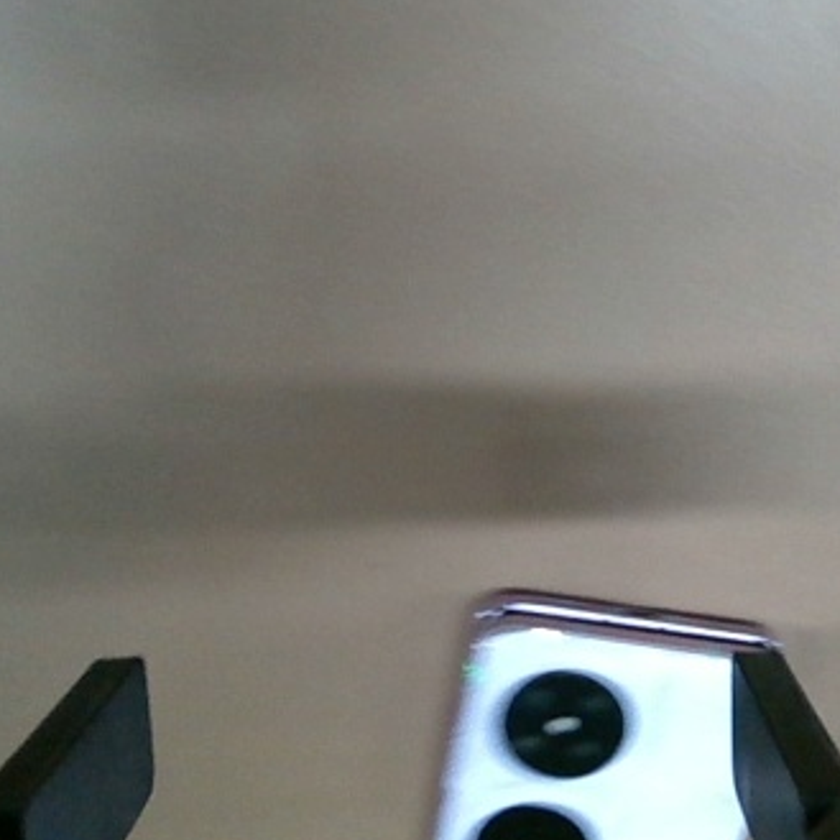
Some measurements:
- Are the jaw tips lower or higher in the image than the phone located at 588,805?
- Higher
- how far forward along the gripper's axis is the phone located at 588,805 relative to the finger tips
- Approximately 0.069 m
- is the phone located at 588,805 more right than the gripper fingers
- Yes
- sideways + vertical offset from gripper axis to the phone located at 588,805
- 0.032 m to the right / 0.070 m down
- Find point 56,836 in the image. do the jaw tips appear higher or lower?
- Higher
